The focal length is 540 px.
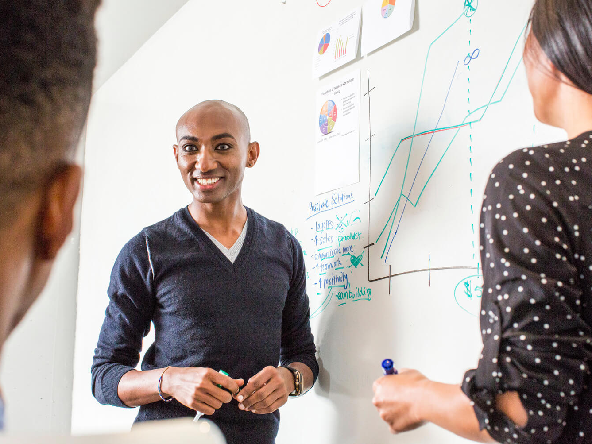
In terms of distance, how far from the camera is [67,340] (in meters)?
3.12

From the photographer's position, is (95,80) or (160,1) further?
(160,1)

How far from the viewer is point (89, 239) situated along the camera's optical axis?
3.22m

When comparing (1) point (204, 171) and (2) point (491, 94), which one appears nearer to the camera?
(2) point (491, 94)

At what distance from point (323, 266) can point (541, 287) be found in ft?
3.18

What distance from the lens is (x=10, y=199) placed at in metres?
0.26

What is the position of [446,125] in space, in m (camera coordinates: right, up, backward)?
(0.33, 0.21, -1.19)

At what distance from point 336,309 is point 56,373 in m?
2.43

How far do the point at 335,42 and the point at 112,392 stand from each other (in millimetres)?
1101

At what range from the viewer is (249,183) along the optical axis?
193cm

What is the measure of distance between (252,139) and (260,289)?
2.43 feet

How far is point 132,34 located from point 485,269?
2692 mm

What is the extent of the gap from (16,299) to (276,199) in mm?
1498

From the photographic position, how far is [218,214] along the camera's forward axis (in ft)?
4.70

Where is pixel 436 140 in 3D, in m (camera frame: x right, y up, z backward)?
(0.31, 0.18, -1.20)

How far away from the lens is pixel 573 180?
600mm

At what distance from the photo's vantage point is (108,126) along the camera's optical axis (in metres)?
3.12

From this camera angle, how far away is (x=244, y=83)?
2016 mm

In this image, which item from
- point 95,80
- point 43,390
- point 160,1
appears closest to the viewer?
point 95,80

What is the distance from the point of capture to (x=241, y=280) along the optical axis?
1328mm

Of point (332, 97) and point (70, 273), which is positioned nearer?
point (332, 97)

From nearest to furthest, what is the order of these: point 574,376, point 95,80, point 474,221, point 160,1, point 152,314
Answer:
point 95,80 → point 574,376 → point 474,221 → point 152,314 → point 160,1

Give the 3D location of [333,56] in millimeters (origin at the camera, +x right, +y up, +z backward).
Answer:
(108, 473, -1534)
